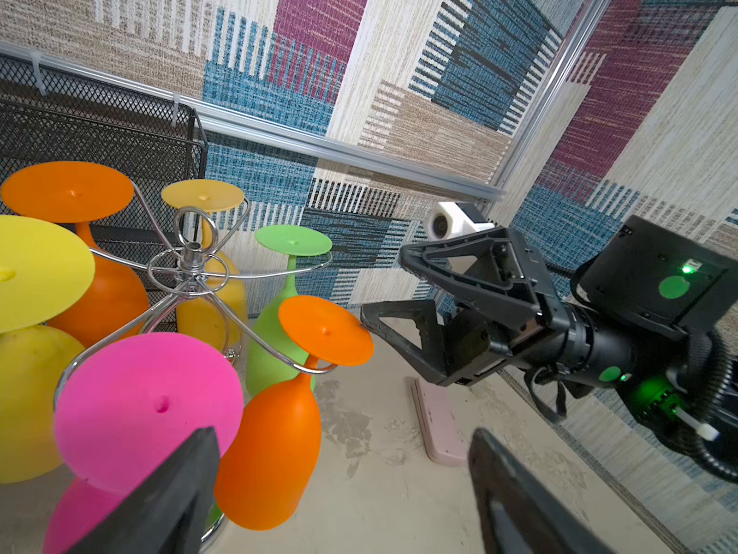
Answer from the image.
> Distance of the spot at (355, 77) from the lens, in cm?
52.7 centimeters.
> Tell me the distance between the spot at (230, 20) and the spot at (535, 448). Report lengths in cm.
90.6 centimeters.
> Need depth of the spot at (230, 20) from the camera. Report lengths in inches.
15.4 inches.
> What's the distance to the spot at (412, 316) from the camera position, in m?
0.257 meters.
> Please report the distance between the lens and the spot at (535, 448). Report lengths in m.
0.701 meters.
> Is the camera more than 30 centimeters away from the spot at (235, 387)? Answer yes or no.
No.
